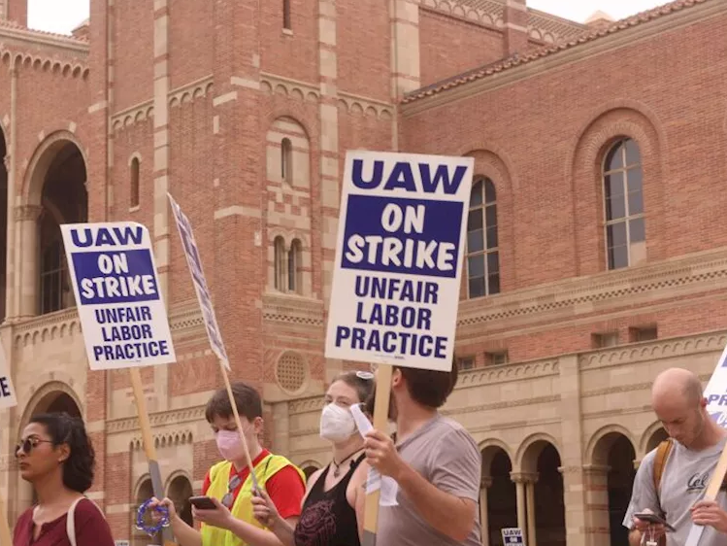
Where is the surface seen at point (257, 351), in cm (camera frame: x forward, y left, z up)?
(3361, 223, -165)

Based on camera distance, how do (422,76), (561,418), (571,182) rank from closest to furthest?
(561,418) → (571,182) → (422,76)

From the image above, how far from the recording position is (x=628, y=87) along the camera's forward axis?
108ft

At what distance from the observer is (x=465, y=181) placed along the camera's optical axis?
21.4 feet

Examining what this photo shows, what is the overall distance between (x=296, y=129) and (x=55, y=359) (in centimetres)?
844

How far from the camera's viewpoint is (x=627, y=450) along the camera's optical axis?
31686mm

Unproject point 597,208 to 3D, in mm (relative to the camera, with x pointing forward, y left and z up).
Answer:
(33114, -4800, 1325)

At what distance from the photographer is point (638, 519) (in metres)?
6.80

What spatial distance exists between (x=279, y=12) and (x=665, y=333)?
11.5 m

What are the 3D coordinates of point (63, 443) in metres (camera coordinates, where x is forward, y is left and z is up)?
(6.83, 1.29, -0.73)

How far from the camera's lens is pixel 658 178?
105ft

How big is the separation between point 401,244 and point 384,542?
4.00 ft

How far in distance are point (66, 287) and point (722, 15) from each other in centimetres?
2107

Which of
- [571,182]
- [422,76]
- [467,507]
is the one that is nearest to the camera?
[467,507]

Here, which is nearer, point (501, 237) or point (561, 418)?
point (561, 418)

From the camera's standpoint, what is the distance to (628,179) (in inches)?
1293

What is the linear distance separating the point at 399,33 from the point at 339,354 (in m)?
32.1

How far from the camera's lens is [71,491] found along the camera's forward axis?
6.87 m

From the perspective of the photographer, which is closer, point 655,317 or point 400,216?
point 400,216

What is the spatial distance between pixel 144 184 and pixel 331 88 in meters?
4.81

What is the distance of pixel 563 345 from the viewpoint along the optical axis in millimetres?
32808

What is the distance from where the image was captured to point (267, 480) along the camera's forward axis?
316 inches
